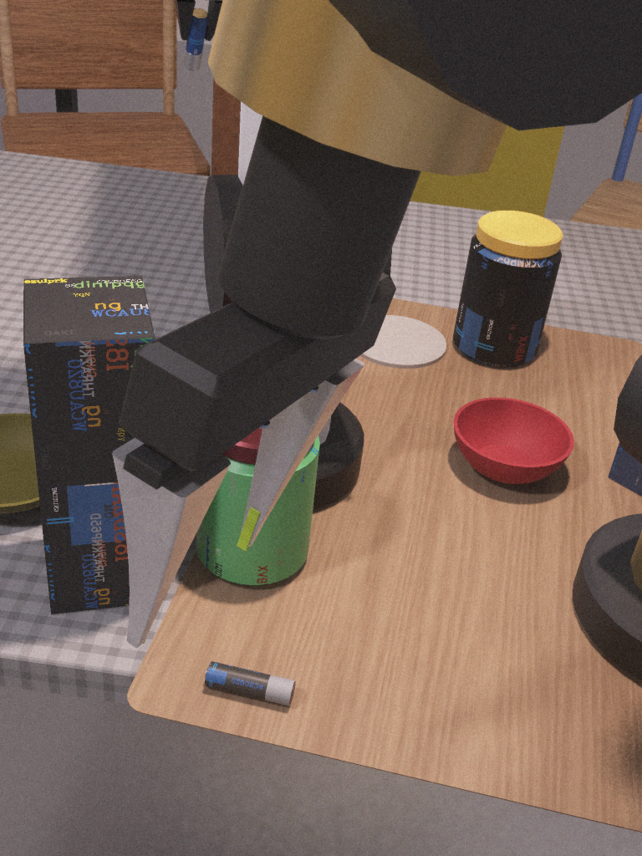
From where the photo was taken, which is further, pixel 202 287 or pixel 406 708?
pixel 202 287

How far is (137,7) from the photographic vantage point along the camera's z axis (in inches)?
89.74

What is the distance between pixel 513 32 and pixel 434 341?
70.2 cm

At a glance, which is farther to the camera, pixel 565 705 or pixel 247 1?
pixel 565 705

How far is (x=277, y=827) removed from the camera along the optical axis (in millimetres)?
1350

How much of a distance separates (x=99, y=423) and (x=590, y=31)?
0.36 meters

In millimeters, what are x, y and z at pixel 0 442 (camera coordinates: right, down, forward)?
(-237, 11, 709)

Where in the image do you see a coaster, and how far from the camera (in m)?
(406, 343), 0.893 m

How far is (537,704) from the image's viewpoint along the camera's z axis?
56.3 cm

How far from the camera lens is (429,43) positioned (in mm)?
193

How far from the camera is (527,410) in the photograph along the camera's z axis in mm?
769

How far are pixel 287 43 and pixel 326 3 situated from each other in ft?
0.04

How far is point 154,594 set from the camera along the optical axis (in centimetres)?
31.4

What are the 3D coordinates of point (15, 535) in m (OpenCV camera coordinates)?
(-0.204, 0.072, 0.643)

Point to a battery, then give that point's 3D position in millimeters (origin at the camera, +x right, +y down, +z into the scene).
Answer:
(196, 40), at (-132, -410, 1017)

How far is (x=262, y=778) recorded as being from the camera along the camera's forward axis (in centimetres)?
141.2

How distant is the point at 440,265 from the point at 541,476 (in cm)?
40.3

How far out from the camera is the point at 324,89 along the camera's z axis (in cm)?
22.9

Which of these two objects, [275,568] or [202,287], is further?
[202,287]
